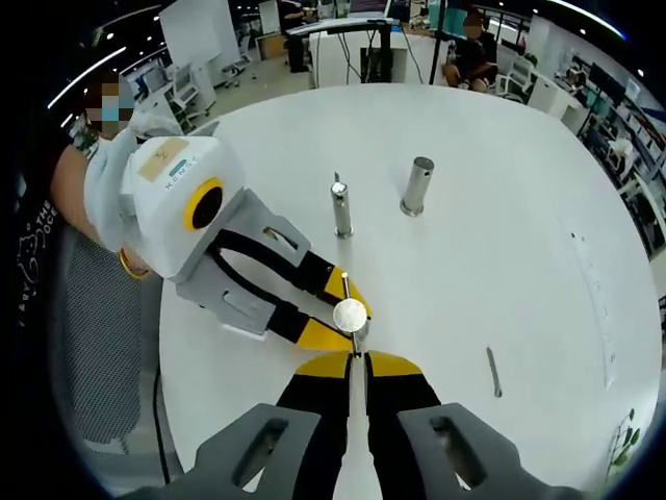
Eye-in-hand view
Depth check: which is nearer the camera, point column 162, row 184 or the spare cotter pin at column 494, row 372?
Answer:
Point column 162, row 184.
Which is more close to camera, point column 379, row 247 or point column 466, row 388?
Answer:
Point column 466, row 388.
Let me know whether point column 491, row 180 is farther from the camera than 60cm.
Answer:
Nope.
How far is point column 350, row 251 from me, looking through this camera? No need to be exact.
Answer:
21cm.
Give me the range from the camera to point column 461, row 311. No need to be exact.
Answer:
18cm.
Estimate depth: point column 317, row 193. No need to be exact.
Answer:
25cm.
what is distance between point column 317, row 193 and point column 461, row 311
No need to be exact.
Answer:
20cm.
